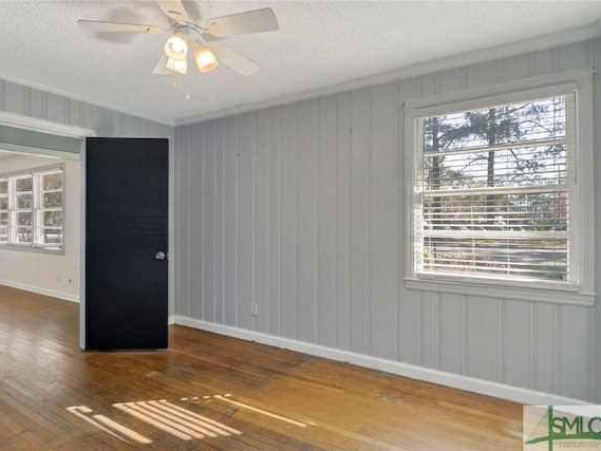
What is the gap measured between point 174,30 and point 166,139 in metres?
1.75

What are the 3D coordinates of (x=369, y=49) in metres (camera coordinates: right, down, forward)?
(0.49, -1.25, 2.57)

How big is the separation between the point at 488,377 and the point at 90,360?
3.31 meters

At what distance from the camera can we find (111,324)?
3.51 meters

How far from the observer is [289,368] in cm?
310

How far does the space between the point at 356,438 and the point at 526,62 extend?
2.69 metres

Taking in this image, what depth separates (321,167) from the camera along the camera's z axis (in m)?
3.36

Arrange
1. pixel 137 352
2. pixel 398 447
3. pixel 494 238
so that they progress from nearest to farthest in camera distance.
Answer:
1. pixel 398 447
2. pixel 494 238
3. pixel 137 352

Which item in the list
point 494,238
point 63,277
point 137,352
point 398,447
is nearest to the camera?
point 398,447

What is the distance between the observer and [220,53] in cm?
213

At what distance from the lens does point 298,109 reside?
3485 millimetres

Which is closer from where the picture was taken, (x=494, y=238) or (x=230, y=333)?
(x=494, y=238)

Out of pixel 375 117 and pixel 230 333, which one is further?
pixel 230 333

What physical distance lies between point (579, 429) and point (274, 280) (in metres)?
2.52

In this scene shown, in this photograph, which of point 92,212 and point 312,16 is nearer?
point 312,16

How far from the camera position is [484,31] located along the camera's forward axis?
2346 mm

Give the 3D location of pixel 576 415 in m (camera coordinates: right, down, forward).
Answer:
(1.77, 1.22, 2.36)

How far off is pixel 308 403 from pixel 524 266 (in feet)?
5.82

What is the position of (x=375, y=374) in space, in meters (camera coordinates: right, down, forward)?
(0.61, 1.23, 2.98)

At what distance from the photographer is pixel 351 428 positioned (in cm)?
220

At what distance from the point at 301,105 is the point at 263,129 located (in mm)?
479

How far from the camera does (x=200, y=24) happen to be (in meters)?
1.94

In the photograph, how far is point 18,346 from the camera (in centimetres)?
353
